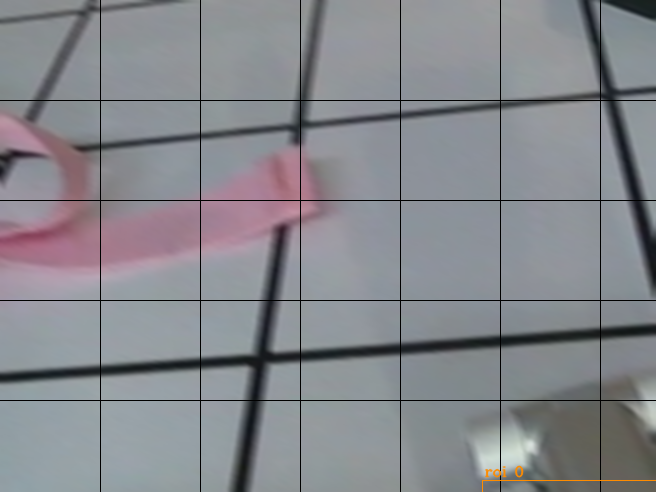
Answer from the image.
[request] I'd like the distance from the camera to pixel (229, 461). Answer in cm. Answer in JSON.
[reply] {"value_cm": 22.5}
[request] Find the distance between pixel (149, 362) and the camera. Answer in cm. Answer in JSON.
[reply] {"value_cm": 25.3}
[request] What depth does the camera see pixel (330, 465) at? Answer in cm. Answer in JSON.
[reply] {"value_cm": 21.9}
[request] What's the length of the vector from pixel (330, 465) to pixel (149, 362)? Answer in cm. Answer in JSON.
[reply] {"value_cm": 6.0}
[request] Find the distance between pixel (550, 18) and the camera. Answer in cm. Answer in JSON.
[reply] {"value_cm": 34.4}
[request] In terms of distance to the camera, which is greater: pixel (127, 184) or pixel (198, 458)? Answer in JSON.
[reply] {"value": "pixel (127, 184)"}
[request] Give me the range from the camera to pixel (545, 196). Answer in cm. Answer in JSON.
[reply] {"value_cm": 27.3}
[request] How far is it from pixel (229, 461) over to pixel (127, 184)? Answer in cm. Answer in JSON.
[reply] {"value_cm": 11.9}
